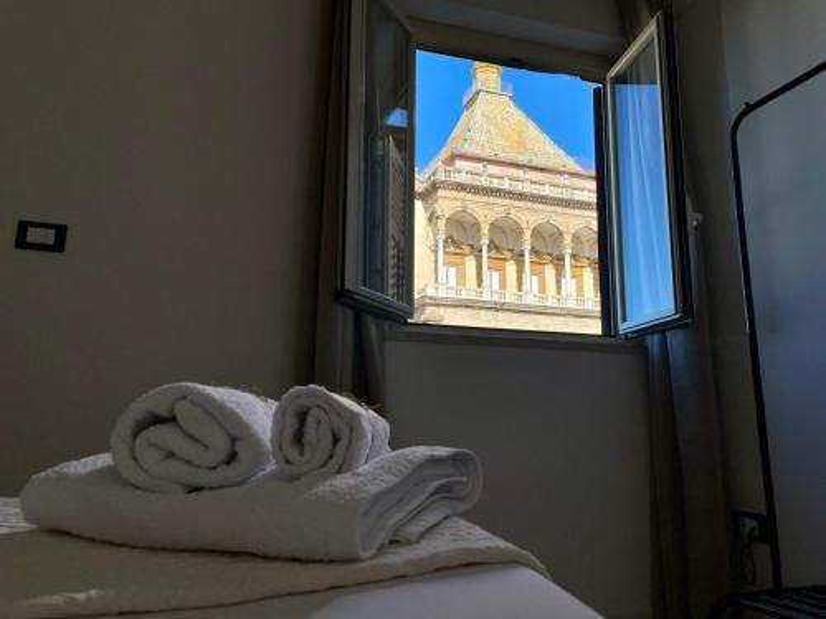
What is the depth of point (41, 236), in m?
1.752
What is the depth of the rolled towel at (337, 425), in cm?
68.7
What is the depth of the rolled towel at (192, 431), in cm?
68.6
